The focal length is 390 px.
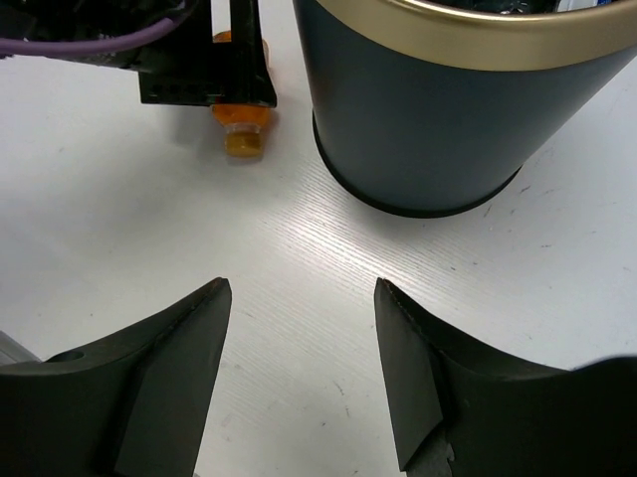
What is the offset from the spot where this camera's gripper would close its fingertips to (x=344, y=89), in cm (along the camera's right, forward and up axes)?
(2.2, 8.8, 11.1)

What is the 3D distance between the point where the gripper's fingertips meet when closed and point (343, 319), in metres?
0.245

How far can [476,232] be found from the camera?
0.388m

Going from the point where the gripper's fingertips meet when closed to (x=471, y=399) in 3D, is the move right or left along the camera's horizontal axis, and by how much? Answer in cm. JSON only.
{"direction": "right", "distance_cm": 2.9}

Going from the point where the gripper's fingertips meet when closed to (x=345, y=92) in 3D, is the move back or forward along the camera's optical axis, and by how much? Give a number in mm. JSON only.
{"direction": "forward", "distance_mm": 89}

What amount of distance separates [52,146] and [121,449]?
501 mm

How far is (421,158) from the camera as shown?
0.896ft

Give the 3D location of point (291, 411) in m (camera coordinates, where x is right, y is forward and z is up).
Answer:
(-0.027, 0.375, -0.162)

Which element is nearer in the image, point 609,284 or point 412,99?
point 412,99

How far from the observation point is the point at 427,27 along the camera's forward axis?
0.154 m

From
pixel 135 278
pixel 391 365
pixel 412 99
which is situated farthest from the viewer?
pixel 135 278

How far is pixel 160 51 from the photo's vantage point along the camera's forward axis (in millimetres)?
290

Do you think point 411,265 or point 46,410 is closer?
point 46,410

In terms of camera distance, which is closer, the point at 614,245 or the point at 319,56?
the point at 319,56

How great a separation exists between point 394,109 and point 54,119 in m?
0.438

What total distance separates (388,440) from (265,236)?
9.15 inches

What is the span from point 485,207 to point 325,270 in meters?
0.173

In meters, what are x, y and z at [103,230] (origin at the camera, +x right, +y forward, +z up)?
(-0.240, 0.430, 0.016)

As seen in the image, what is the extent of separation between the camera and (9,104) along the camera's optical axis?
472mm

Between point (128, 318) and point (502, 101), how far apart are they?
0.393 metres

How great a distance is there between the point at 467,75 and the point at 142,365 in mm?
173

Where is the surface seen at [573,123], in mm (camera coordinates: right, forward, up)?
(263, 397, 125)

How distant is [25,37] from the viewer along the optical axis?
0.704ft

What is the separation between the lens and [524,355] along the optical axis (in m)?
0.362

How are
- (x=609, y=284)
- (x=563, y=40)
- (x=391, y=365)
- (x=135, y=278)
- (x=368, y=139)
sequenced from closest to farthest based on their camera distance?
(x=391, y=365)
(x=563, y=40)
(x=368, y=139)
(x=609, y=284)
(x=135, y=278)

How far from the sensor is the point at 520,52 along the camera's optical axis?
0.507ft

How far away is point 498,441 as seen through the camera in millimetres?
57
